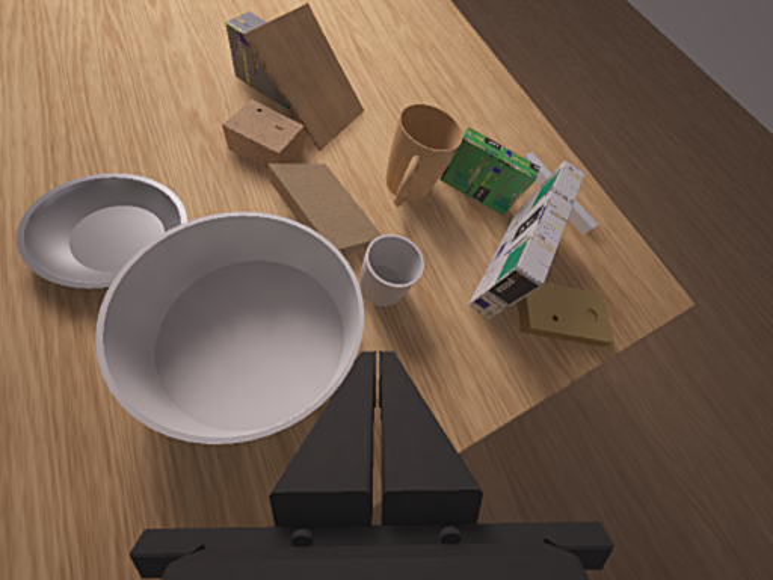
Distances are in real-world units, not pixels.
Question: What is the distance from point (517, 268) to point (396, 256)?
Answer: 4.7 inches

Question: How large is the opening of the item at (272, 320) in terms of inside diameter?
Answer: 6.5 inches

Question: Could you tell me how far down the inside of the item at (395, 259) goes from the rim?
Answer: 2.1 inches

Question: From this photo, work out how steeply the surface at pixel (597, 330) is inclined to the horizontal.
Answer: 1 deg

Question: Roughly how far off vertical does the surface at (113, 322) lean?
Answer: 2 deg

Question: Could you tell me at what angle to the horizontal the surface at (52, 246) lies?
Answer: 37 deg

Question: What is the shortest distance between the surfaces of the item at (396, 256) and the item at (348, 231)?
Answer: 1.0 inches

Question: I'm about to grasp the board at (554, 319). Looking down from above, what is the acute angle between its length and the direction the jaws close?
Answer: 5 deg

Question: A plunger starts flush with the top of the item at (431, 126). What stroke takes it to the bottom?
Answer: 3.3 inches

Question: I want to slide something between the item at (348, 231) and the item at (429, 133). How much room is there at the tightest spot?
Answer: 1.3 inches

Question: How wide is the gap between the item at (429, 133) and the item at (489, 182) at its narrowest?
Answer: 0.6 inches

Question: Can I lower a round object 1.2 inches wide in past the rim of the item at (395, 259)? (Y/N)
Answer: Y

